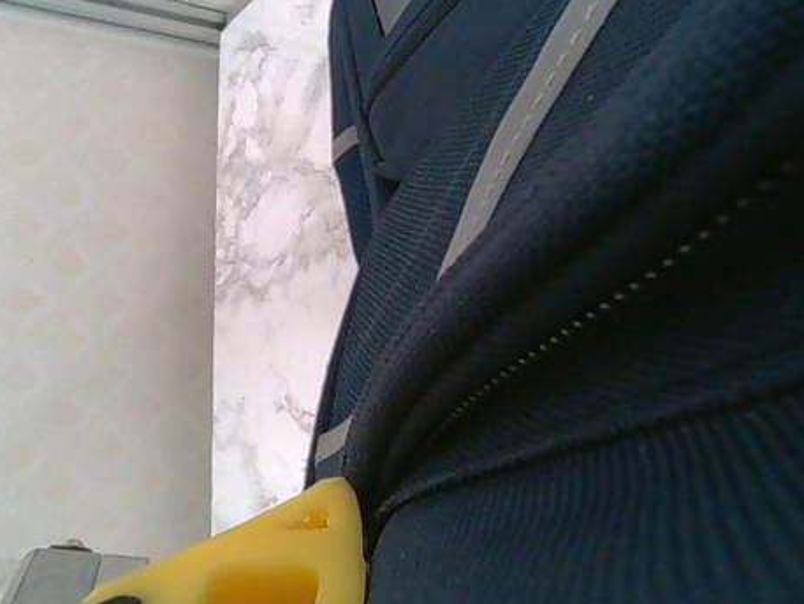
To get my fingers lined up with the bag @ (x=669, y=358), which way and how far do I move sideways (cm)? -> 2.6 cm to the right
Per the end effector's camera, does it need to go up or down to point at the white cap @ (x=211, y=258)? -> I can't spot any white cap.
